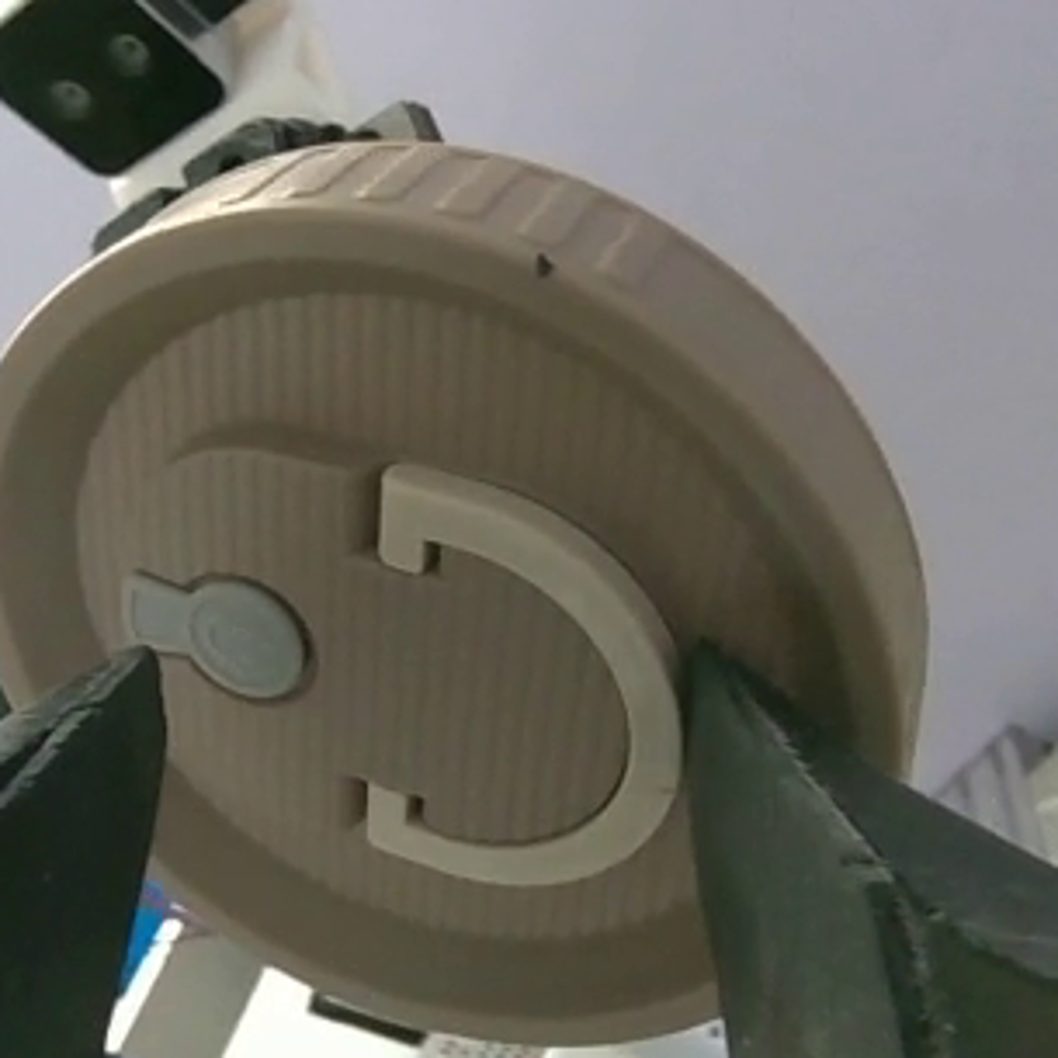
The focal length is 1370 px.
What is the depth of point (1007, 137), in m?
0.675
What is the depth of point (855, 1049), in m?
0.079
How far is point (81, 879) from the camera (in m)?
0.116
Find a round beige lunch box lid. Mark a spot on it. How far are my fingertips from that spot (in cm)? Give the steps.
Where the fingertips would meet: at (417, 682), depth ≈ 14.9 cm
Round beige lunch box lid: at (414, 442), depth ≈ 14.1 cm
Forward = object depth − fingertip depth = 14.1 − 14.9 = -0.8 cm
Right of the fingertips ≈ 0.0 cm
Down from the fingertips ≈ -2.6 cm
Straight-line distance = √(forward² + right² + down²) = √((-0.8)² + 0.0² + (-2.6)²) = 2.7 cm
